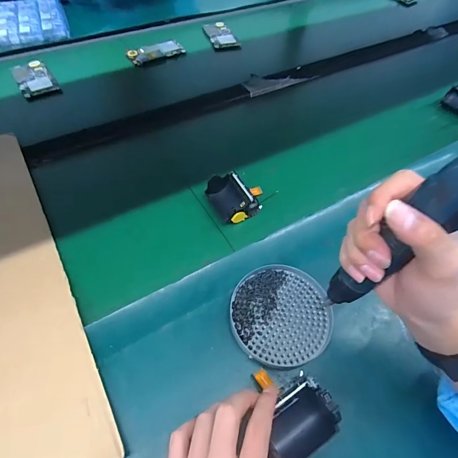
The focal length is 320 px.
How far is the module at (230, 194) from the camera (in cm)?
47.4
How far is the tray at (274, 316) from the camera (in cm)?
37.4
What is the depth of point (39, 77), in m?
0.636
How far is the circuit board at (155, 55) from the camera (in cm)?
71.9
